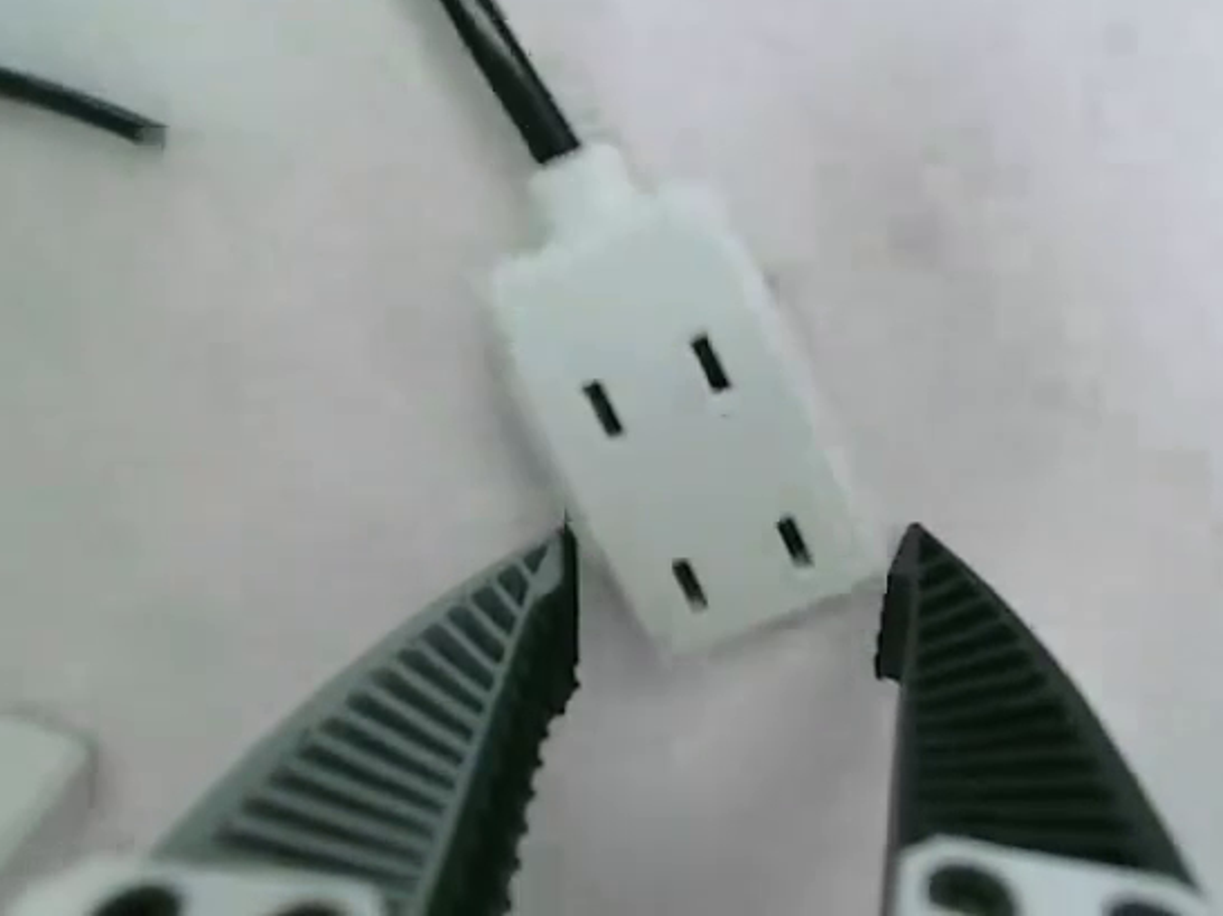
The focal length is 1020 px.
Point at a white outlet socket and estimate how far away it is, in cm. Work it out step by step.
Pixel: (668, 410)
Edge pixels: (558, 165), (771, 621)
Size in the image = sqrt((771 - 558)^2 + (621 - 165)^2) = 503 px
Actual size ≈ 5.7 cm
Distance from the camera = focal length * actual size / size in the image = 1020 * 5.7 / 503 = 11.6 cm
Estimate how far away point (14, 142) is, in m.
0.117
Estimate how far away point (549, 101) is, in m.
0.110
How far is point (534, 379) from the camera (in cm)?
11.1
